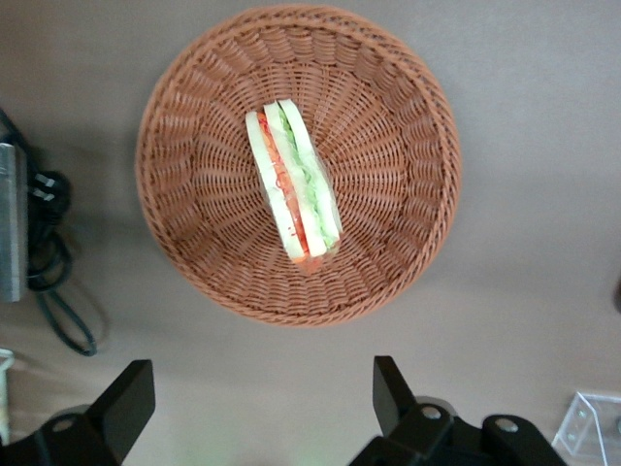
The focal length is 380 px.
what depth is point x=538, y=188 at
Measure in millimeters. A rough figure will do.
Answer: 393
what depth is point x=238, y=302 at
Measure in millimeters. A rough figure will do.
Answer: 391
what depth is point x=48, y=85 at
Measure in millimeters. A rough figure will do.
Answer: 365
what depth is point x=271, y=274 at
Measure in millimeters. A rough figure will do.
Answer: 420
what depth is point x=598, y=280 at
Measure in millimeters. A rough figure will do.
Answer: 431
